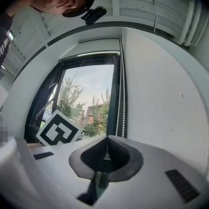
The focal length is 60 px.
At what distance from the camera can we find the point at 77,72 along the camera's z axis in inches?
24.54

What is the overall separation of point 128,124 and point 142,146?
0.170 metres

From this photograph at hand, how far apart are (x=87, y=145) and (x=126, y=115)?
196mm

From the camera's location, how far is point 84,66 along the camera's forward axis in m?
0.618

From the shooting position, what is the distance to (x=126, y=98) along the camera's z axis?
263mm

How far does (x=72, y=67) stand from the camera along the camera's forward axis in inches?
25.35

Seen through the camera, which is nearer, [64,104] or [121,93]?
[121,93]

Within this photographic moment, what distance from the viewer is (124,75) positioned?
12.74 inches

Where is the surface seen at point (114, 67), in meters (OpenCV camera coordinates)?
(0.072, -0.278, 0.419)

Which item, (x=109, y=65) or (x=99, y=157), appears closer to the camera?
(x=99, y=157)

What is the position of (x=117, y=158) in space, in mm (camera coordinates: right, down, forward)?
(18, 80, 72)

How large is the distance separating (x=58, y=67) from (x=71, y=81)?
28.5 centimetres

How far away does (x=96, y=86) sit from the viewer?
1.802ft

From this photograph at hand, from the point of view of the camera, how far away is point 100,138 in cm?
9.2

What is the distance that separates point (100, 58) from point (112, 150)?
701mm

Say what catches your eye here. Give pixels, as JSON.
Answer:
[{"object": "pale strip", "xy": [98, 42]}]

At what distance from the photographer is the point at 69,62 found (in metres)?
0.600

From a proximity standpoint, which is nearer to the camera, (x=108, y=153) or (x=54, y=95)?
(x=108, y=153)
